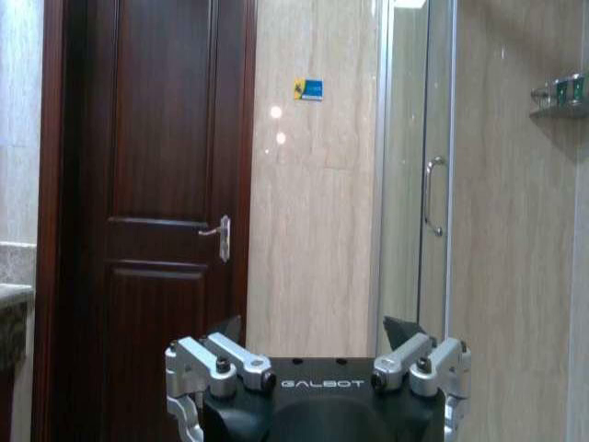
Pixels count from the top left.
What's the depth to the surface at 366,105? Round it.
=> 1.3 m.
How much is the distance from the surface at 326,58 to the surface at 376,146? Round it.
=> 0.4 m.
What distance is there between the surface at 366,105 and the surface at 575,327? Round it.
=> 1.1 m.
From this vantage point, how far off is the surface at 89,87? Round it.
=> 1.3 m.
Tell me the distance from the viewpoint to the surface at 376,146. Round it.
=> 1.3 m.
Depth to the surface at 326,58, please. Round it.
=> 1.3 m.
